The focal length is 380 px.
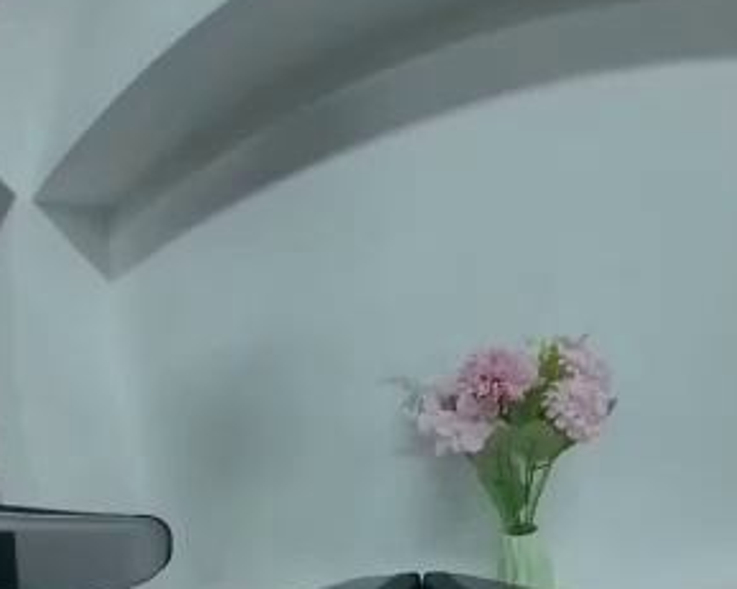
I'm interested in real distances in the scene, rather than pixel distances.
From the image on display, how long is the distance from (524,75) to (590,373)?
342mm

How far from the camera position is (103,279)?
716mm

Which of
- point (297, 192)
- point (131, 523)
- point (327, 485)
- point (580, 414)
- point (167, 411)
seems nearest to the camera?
point (131, 523)

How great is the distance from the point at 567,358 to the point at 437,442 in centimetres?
11.1

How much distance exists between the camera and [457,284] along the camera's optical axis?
395 mm

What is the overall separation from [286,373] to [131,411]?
39.9 cm

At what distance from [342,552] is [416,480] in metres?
0.15

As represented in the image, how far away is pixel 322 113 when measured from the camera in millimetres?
513

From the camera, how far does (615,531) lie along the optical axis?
0.912 feet

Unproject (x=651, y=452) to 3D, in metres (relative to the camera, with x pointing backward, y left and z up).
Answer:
(-0.277, -0.261, -0.138)

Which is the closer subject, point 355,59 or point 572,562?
point 572,562

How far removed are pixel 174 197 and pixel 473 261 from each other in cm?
51.7

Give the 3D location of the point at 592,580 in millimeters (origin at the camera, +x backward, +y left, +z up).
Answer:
(-276, -221, -281)

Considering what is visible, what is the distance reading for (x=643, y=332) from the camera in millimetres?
301

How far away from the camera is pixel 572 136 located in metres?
0.36

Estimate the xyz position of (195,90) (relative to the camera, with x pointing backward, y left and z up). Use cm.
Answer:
(-52.2, 24.3, 28.9)

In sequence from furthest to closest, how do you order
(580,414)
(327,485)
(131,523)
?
(327,485), (580,414), (131,523)

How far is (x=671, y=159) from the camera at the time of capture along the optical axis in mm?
309

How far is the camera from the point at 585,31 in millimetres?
366

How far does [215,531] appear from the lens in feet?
1.75

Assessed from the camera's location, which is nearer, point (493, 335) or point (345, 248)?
point (493, 335)

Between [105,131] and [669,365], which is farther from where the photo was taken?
[105,131]

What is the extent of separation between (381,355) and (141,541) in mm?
331
